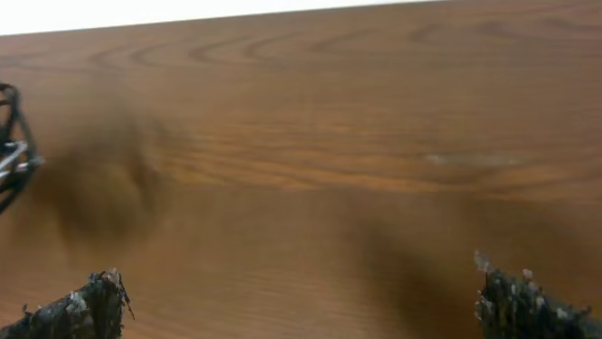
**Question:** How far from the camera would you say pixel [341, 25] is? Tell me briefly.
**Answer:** About 54.5 centimetres.

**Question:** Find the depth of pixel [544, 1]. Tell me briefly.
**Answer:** 49.4 centimetres, roughly.

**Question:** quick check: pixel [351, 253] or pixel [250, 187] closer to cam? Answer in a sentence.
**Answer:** Pixel [351, 253] is nearer the lens.

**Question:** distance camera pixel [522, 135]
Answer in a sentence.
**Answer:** Its depth is about 36.7 centimetres.

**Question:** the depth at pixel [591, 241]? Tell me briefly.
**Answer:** About 29.2 centimetres.

